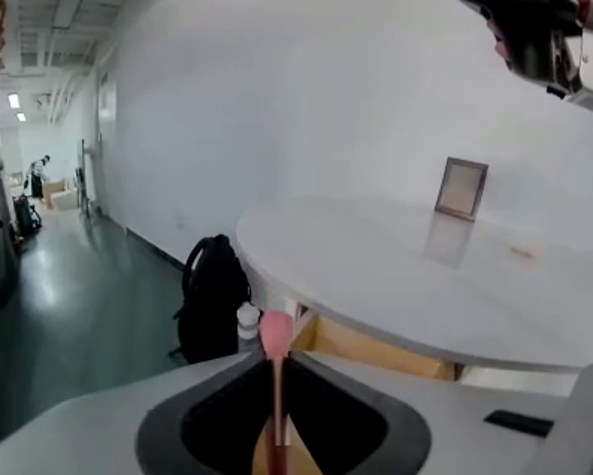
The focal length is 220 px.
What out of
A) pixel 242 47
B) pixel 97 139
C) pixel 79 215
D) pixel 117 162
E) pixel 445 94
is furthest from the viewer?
pixel 79 215

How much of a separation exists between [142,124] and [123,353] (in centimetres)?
161.0

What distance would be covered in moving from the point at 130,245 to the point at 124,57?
185.5 centimetres

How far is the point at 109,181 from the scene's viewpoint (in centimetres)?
215.0

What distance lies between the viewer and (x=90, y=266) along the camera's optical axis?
5.183 ft

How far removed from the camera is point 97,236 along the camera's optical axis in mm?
2058

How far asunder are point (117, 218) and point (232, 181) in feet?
7.360

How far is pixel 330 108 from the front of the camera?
2.239 ft

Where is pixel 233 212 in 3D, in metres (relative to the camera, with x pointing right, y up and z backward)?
(-0.300, 0.120, -1.047)

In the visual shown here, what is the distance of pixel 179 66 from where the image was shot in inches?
40.60

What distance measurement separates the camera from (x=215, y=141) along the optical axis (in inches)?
39.54

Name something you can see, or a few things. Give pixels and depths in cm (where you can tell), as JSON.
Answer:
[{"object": "thin red stick", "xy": [275, 457]}, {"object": "white round table", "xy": [402, 263]}, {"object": "black backpack", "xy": [209, 295], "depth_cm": 92.4}, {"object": "open wooden drawer", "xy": [378, 345]}]

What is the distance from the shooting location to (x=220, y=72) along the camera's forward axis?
887mm

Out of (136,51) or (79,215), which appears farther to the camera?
(79,215)

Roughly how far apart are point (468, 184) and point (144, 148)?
1949 mm

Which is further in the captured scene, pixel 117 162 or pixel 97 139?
pixel 97 139

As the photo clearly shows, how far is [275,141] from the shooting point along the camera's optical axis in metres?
0.826

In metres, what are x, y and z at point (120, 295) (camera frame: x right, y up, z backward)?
(-1.274, -0.419, -1.329)
